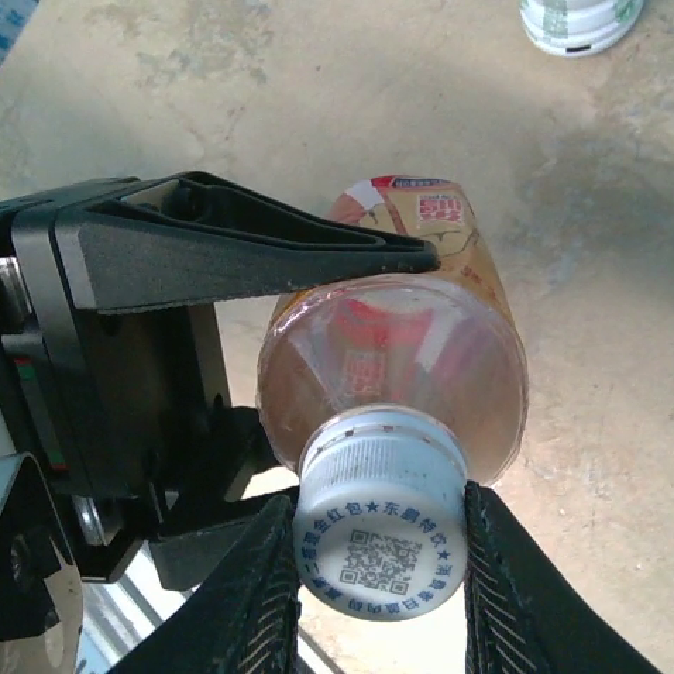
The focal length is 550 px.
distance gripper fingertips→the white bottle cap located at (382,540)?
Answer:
1.1 cm
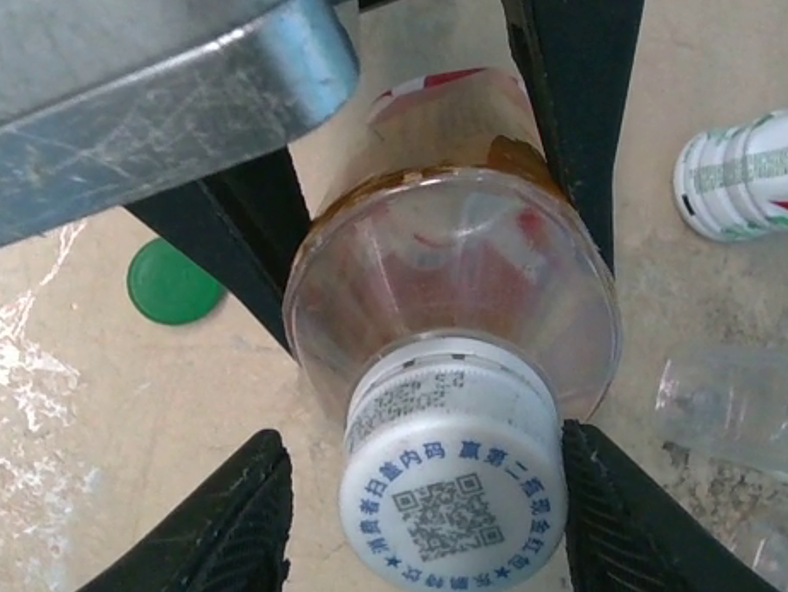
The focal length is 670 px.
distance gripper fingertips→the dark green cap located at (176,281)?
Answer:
22.6 cm
